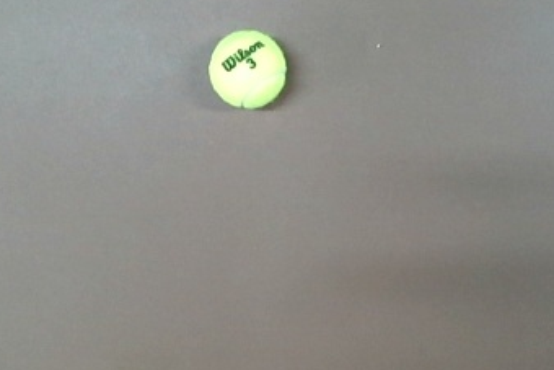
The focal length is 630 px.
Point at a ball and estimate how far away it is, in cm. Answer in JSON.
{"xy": [248, 61], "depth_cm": 54.1}
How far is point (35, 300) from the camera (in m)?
0.656
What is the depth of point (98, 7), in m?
0.593
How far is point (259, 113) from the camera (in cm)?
60.7
